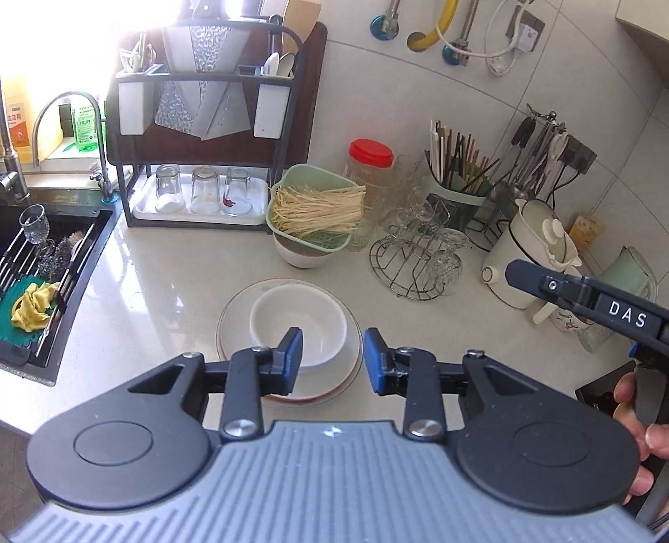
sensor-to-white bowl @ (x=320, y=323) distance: 429 millimetres.
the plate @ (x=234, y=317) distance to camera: 427 millimetres.
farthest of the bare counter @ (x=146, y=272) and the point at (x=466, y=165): The point at (x=466, y=165).
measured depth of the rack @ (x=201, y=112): 414 millimetres.
